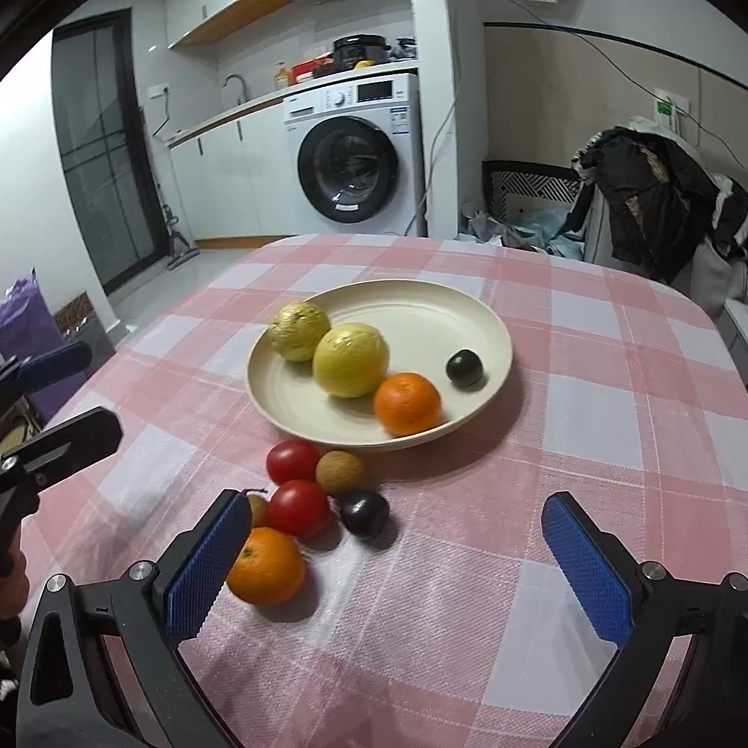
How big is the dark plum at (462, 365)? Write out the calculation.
Physical span ~ 2.5 cm
Opposite edges: (453, 354), (476, 384)
Span in pixels = sqrt((476 - 453)**2 + (384 - 354)**2) = 38 px
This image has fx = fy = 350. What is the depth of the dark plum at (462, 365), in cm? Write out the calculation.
Depth = focal length * physical span / span in pixels = 350 * 2.5 / 38 = 23.0 cm
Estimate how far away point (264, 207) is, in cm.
163.2
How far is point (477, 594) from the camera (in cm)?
14.9
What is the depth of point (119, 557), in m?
0.162
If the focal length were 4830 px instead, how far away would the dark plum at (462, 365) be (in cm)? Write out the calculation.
Depth = focal length * physical span / span in pixels = 4830 * 2.5 / 38 = 317.8 cm
